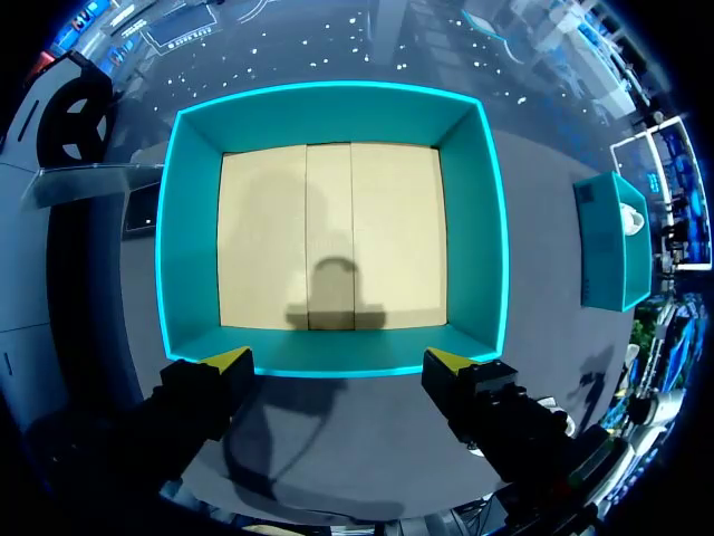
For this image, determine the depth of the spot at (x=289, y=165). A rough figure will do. 33 centimetres.
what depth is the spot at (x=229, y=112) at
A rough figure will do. 21 centimetres.
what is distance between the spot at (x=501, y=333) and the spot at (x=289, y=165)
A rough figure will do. 36 centimetres.
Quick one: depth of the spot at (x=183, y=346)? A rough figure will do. 22 centimetres.
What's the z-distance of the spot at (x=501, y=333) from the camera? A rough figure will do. 21 centimetres.
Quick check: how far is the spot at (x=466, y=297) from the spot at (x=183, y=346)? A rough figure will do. 36 centimetres.
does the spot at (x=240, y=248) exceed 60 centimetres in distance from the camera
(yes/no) No.
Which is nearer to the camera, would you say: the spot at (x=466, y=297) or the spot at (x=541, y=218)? The spot at (x=466, y=297).
